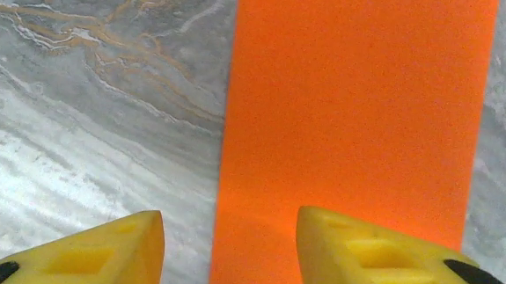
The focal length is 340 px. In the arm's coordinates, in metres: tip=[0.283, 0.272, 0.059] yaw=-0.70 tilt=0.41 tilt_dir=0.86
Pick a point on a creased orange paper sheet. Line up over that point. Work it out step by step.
Creased orange paper sheet: pixel (368, 6)
Spot straight below the gripper: (230, 181)
Offset right in the picture ≈ 0.055 m
Offset up in the picture ≈ 0.067 m
Picture right, in the arm's axes = (cos(yaw), sin(yaw)) = (cos(-0.70), sin(-0.70)) = (0.765, -0.644)
Picture up, in the arm's axes = (-sin(yaw), cos(yaw)) = (0.644, 0.765)
Move = offset right × picture right + offset up × picture up = 0.055 × (0.765, -0.644) + 0.067 × (0.644, 0.765) = (0.085, 0.016) m
New position = tip + move = (0.283, 0.272) + (0.085, 0.016) = (0.368, 0.288) m
Distance to move = √(0.085² + 0.016²) = 0.086 m
Already lined up (within 0.02 m)? 0.086 ≥ 0.02, so no
